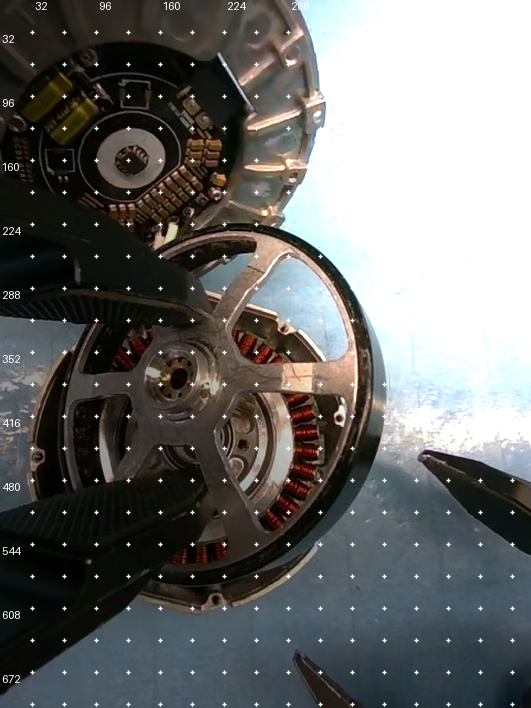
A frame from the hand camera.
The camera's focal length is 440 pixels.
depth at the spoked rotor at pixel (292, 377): 92 millimeters
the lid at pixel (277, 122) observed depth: 103 millimeters
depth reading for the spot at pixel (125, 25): 75 millimeters
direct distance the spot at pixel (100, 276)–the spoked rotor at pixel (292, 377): 43 millimeters
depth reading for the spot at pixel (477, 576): 167 millimeters
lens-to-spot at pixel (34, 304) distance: 74 millimeters
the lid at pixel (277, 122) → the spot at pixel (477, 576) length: 175 millimeters
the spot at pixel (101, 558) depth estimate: 64 millimeters
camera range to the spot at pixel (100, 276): 69 millimeters
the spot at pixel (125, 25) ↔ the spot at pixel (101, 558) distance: 88 millimeters
